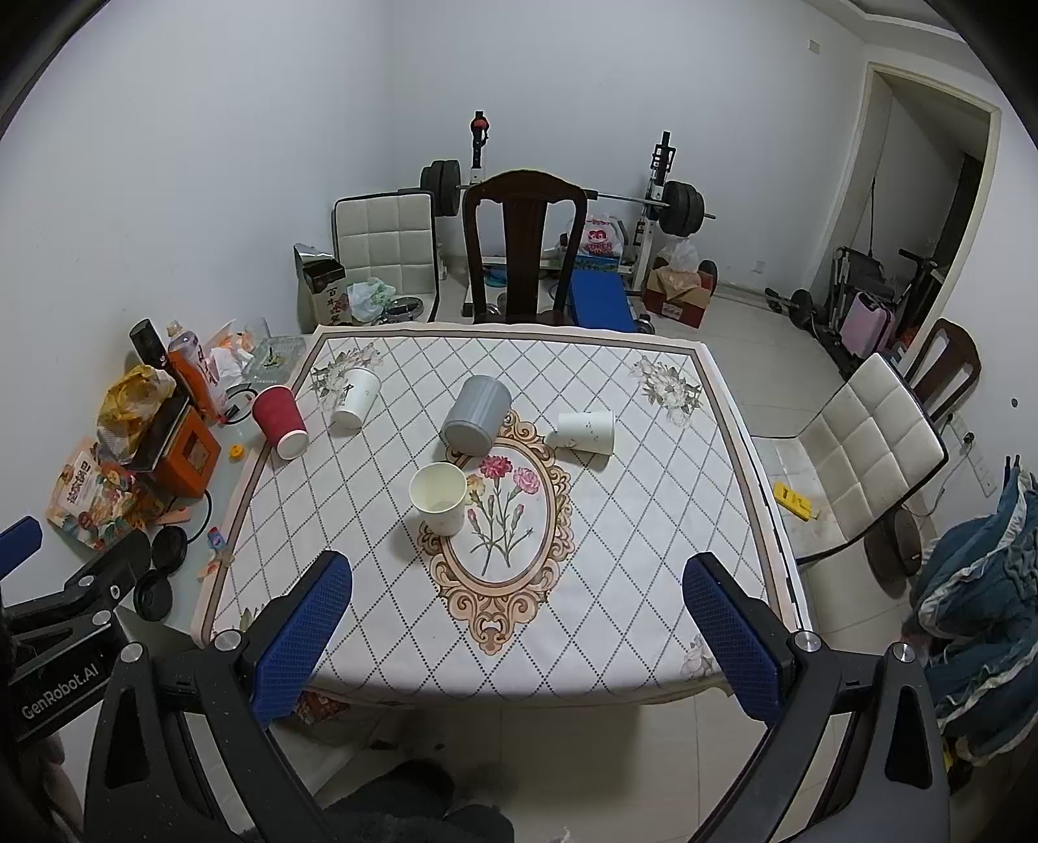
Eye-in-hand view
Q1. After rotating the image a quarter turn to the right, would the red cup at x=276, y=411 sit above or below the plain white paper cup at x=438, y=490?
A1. above

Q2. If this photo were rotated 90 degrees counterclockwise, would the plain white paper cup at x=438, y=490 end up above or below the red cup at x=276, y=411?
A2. above

